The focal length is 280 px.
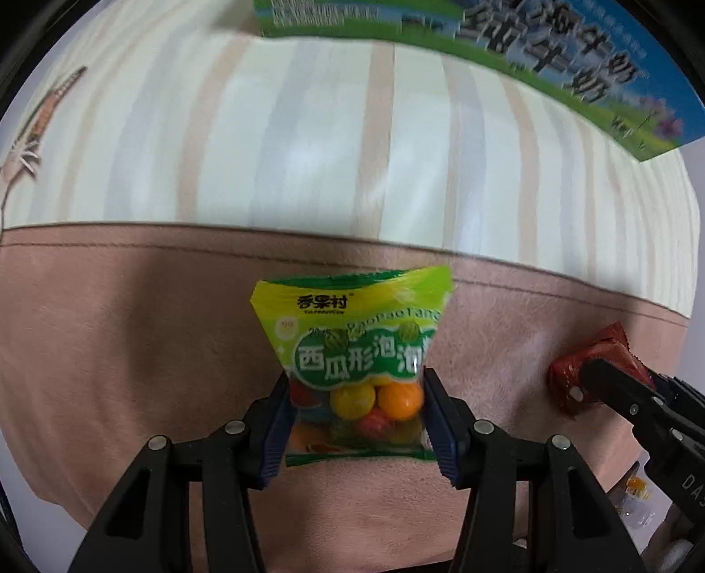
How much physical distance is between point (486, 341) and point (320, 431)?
0.091 m

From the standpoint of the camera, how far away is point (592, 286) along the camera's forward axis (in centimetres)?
12.8

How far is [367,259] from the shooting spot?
0.120 meters

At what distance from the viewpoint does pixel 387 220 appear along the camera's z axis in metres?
0.120

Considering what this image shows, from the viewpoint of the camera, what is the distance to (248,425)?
0.071 meters

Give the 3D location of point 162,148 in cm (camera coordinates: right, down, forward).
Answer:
(-10.7, -8.0, 11.3)

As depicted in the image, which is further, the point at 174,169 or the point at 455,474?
the point at 174,169

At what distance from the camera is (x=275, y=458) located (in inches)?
2.69

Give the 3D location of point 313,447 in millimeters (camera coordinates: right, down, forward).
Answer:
(-14, 58, 86)

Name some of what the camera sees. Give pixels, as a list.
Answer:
- blanket (130,355)

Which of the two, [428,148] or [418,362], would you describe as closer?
[418,362]

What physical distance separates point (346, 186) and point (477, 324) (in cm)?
9.1

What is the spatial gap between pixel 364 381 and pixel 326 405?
0.016 meters

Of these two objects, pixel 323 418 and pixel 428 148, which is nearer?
pixel 323 418

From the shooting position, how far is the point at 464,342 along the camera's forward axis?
0.409 ft

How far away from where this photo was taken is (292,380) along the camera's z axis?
0.087 meters

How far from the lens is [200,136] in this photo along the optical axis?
115 mm

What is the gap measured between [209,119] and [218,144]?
0.022 metres
